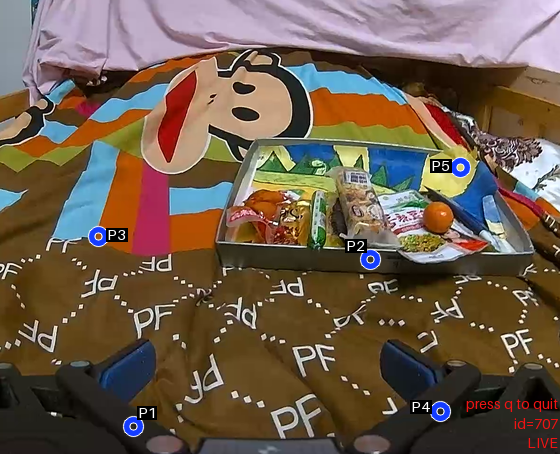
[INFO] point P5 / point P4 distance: 52.0 cm
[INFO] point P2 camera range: 34.0 cm
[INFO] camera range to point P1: 6.0 cm
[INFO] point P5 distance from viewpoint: 50.2 cm
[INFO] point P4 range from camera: 6.6 cm
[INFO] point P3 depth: 32.8 cm
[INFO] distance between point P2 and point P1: 30.5 cm
